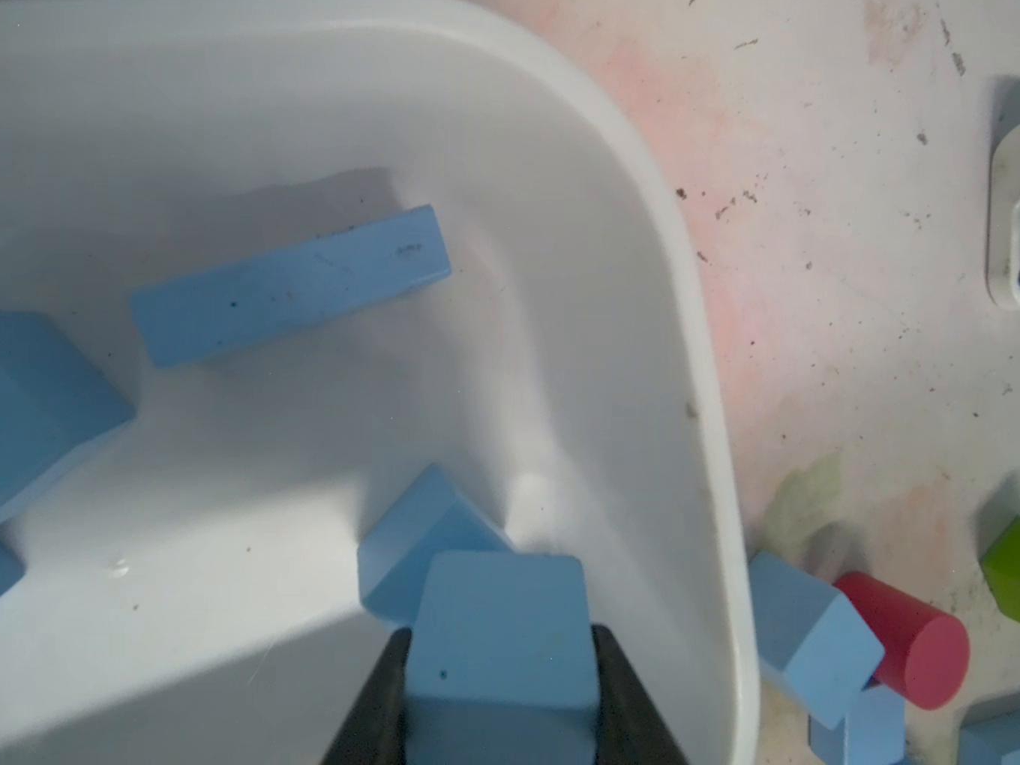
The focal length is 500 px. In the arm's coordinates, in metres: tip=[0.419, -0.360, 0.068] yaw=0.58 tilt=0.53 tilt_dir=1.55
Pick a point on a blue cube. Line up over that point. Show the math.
Blue cube: at (818, 647)
Going straight down, the gripper lands at: (500, 632)
Error right in the image ~ 0.107 m
Error up in the image ~ -0.035 m
Image right, in the arm's axes = (cos(yaw), sin(yaw)) = (cos(0.58), sin(0.58)) = (0.836, 0.548)
Image up, in the arm's axes = (-sin(yaw), cos(yaw)) = (-0.548, 0.836)
Move = error right * image right + error up * image up = 0.107 * (0.836, 0.548) + (-0.035) * (-0.548, 0.836) = (0.109, 0.029) m
New position = tip + move = (0.419, -0.360) + (0.109, 0.029) = (0.528, -0.331) m
Length of the move = sqrt(0.109**2 + 0.029**2) = 0.113 m
Lined up before the move (within 0.02 m)? 0.113 >= 0.02, so no
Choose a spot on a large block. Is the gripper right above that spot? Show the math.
Large block: at (473, 694)
Going straight down, the gripper lands at: (500, 632)
Error right in the image ~ -0.010 m
Error up in the image ~ 0.004 m
Image right, in the arm's axes = (cos(yaw), sin(yaw)) = (cos(0.58), sin(0.58)) = (0.836, 0.548)
Image up, in the arm's axes = (-sin(yaw), cos(yaw)) = (-0.548, 0.836)
Move = error right * image right + error up * image up = -0.010 * (0.836, 0.548) + 0.004 * (-0.548, 0.836) = (-0.011, -0.002) m
New position = tip + move = (0.419, -0.360) + (-0.011, -0.002) = (0.408, -0.362) m
Length of the move = sqrt((-0.011)**2 + (-0.002)**2) = 0.011 m
Lined up (within 0.02 m)? 0.011 < 0.02, so yes
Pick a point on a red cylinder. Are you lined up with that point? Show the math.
Red cylinder: at (923, 638)
Going straight down, the gripper lands at: (500, 632)
Error right in the image ~ 0.148 m
Error up in the image ~ -0.038 m
Image right, in the arm's axes = (cos(yaw), sin(yaw)) = (cos(0.58), sin(0.58)) = (0.836, 0.548)
Image up, in the arm's axes = (-sin(yaw), cos(yaw)) = (-0.548, 0.836)
Move = error right * image right + error up * image up = 0.148 * (0.836, 0.548) + (-0.038) * (-0.548, 0.836) = (0.145, 0.049) m
New position = tip + move = (0.419, -0.360) + (0.145, 0.049) = (0.564, -0.311) m
Length of the move = sqrt(0.145**2 + 0.049**2) = 0.153 m
Lined up (within 0.02 m)? 0.153 >= 0.02, so no
